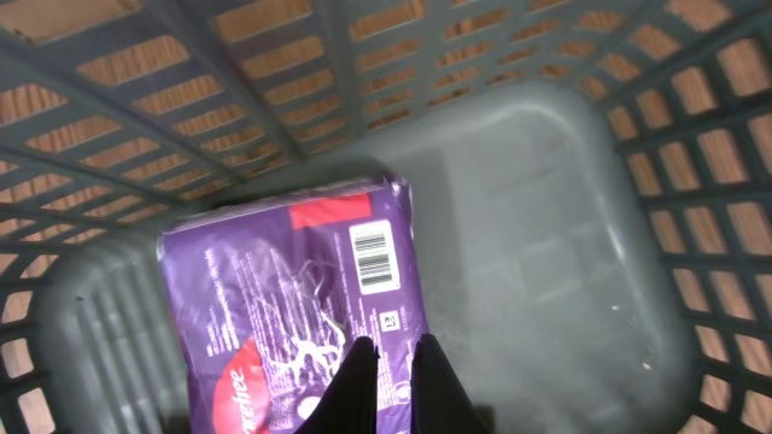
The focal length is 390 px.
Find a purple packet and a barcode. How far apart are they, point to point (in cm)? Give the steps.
Purple packet: pixel (291, 271), depth ~ 18.2 cm
Barcode: pixel (370, 234), depth ~ 18.3 cm
Difference across the image ~ 4.1 cm
Depth difference = 18.3 - 18.2 = 0.1 cm
Straight-line distance = sqrt(difference across the image**2 + depth difference**2) = sqrt(4.1**2 + 0.1**2) = 4.1 cm
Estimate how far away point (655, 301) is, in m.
0.251
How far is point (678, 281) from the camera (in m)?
0.234
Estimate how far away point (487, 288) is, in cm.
24.9
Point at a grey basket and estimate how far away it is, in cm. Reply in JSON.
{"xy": [601, 361], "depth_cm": 24.5}
